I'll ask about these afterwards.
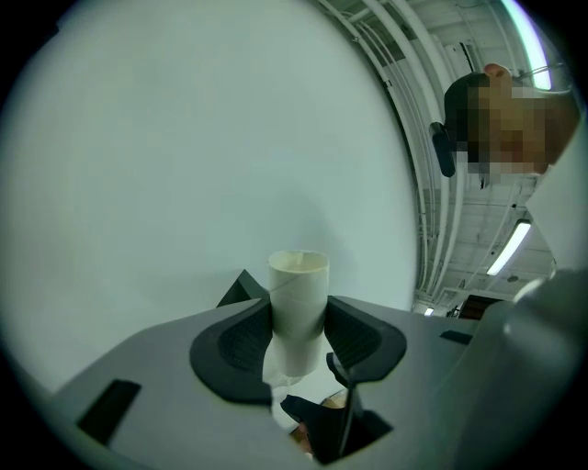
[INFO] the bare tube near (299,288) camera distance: 3 inches
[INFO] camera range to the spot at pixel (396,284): 37 inches
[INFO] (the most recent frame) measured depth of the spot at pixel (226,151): 7 inches
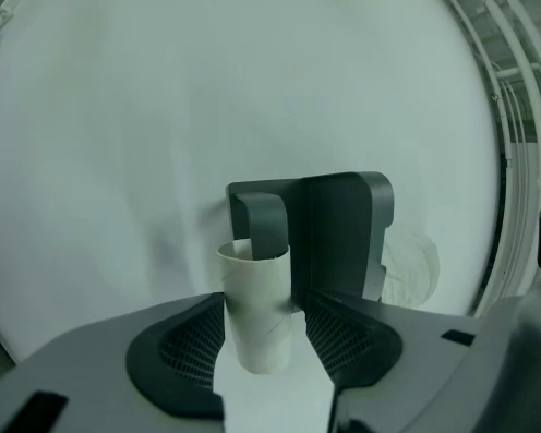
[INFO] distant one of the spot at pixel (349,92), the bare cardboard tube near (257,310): the spot at pixel (349,92)
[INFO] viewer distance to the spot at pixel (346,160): 7 inches
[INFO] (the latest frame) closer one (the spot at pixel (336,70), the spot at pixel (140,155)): the spot at pixel (140,155)
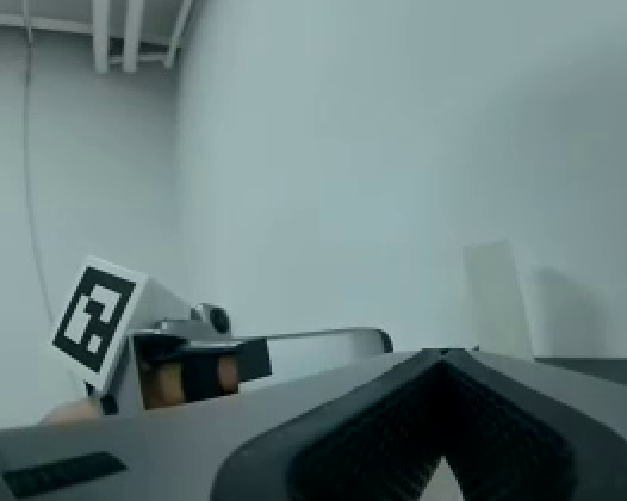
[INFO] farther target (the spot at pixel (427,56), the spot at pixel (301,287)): the spot at pixel (301,287)
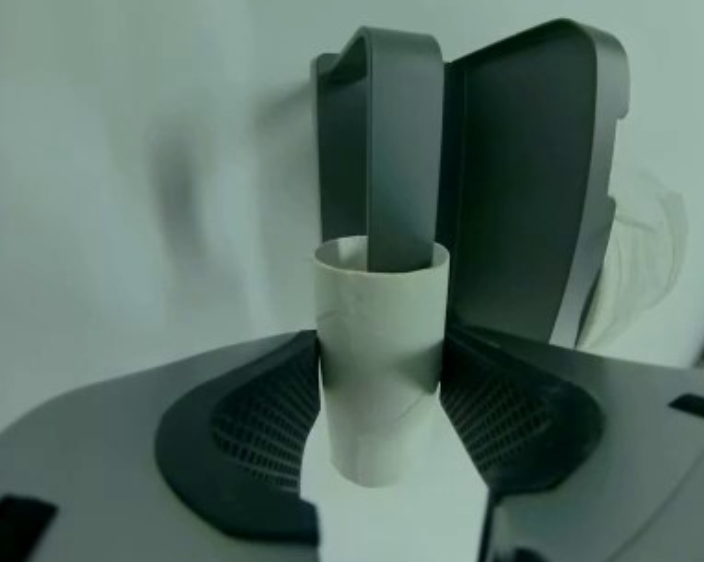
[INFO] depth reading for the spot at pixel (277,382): 3 inches
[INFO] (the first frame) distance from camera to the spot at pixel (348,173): 15 inches
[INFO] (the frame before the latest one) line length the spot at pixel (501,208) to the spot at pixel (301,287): 16 inches
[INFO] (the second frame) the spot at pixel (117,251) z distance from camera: 5 inches
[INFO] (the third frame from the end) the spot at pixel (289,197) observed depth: 6 inches
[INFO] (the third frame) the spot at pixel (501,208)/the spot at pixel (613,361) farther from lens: the spot at pixel (501,208)
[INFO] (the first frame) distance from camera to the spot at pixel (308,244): 12 inches
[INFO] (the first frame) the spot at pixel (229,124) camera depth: 7 inches
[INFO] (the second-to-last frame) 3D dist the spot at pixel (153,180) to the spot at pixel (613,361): 92 inches
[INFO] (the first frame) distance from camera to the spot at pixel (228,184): 8 inches
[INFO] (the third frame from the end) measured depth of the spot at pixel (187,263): 6 inches
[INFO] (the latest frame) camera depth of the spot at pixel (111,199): 4 inches
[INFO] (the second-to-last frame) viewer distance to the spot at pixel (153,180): 85 inches
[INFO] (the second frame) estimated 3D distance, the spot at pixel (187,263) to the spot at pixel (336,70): 11 inches
